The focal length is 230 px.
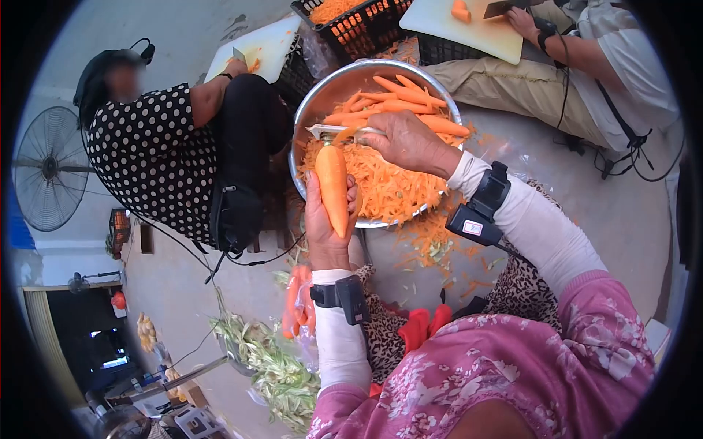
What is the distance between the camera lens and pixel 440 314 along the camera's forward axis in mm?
468

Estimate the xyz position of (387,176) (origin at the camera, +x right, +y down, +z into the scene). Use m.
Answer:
(0.092, -0.100, 0.591)

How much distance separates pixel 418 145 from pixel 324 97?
634 millimetres

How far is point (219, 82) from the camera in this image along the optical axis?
428 millimetres

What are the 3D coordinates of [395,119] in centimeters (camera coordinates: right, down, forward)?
(5.4, -11.7, 25.8)

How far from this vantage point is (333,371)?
10.65 inches

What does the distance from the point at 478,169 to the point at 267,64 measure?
2.560 ft

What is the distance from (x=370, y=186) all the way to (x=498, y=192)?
1.385ft

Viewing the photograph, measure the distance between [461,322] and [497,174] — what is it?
0.791ft

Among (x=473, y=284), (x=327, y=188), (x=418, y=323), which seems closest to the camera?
(x=327, y=188)

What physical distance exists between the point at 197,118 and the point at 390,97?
580 mm

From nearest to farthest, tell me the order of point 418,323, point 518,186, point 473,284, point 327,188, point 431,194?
1. point 518,186
2. point 327,188
3. point 418,323
4. point 431,194
5. point 473,284

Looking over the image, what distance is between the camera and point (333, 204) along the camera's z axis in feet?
1.033

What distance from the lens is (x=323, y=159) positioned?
1.014 feet

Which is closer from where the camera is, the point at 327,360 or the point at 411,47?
the point at 327,360

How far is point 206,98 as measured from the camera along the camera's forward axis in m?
0.405

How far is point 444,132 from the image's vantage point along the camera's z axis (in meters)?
0.555

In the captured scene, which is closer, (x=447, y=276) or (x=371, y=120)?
(x=371, y=120)

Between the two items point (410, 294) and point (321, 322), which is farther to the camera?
point (410, 294)

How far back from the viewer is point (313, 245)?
32.4 centimetres

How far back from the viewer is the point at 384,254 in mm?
770

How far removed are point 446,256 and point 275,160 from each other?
2.557ft

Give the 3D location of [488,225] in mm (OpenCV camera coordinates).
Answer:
(160, 14, 230)
